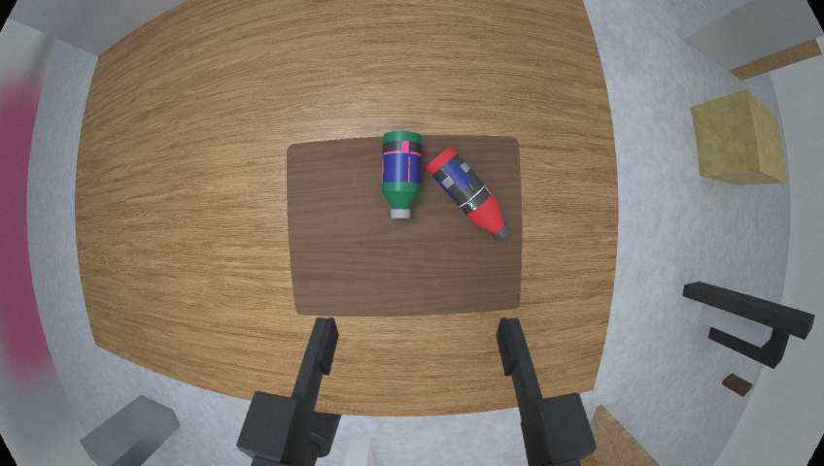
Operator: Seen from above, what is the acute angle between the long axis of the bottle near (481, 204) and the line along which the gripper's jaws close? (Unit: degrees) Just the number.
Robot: 49
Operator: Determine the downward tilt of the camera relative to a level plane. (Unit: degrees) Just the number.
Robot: 86
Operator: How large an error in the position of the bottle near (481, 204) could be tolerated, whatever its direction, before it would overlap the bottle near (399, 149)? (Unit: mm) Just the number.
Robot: 8
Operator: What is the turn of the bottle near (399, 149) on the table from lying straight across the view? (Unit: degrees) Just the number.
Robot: 89
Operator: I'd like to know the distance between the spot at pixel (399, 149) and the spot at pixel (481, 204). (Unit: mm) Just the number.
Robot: 144
